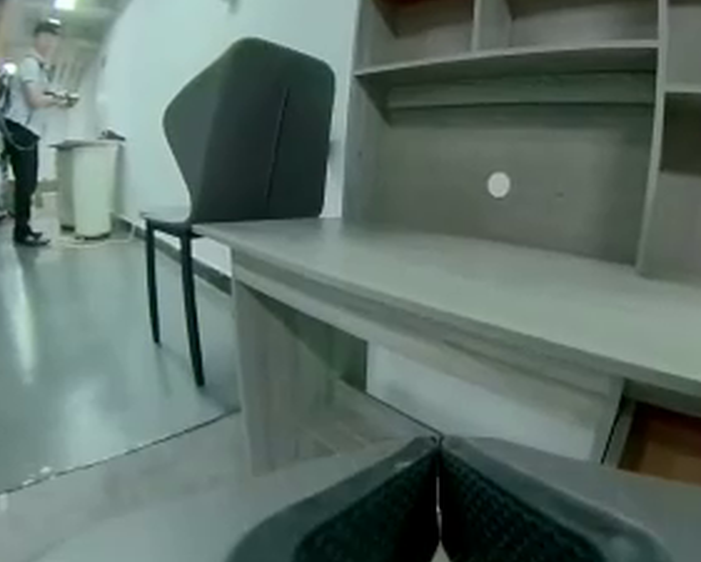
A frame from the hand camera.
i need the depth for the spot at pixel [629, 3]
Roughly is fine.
432 mm.
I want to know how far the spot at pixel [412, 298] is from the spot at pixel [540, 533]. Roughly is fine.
277 mm.
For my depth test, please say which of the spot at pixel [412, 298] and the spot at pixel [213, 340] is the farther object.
The spot at pixel [213, 340].
